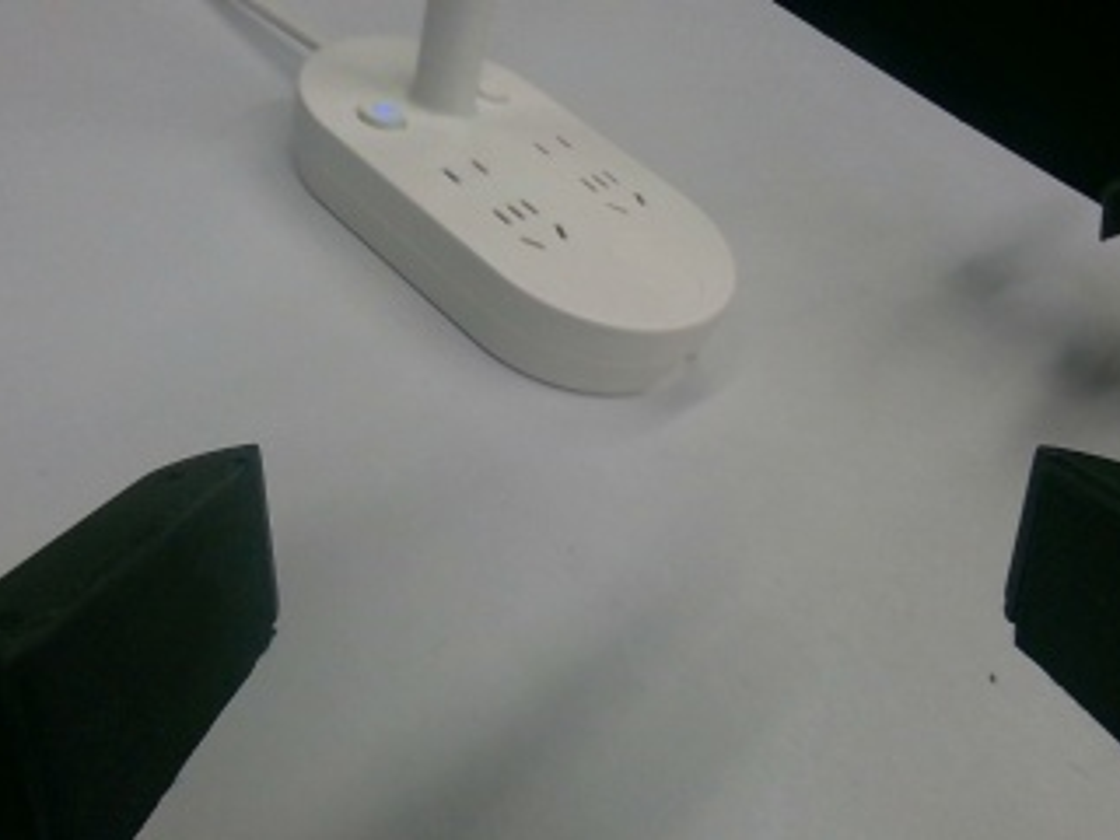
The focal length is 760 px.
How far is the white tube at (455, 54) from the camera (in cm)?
25.8
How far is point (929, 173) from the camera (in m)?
0.455
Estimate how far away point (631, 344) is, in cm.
22.7
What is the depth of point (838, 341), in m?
0.308
